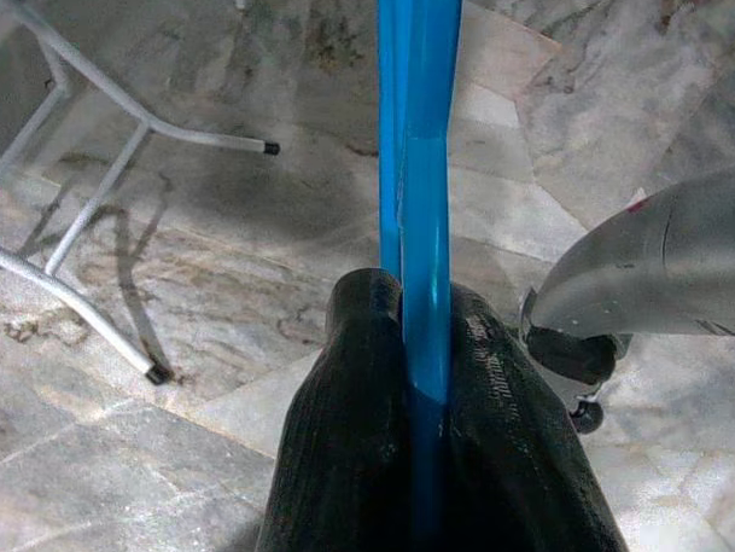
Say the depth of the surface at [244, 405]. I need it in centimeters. It's roughly 81.9 centimeters from the lens.
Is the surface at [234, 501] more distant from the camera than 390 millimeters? yes
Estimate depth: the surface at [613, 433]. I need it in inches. It's 30.0 inches away.
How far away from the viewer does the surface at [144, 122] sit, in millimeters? Its depth is about 892 millimeters.
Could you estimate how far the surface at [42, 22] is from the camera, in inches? Looks like 29.7 inches.
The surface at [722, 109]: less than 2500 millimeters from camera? yes
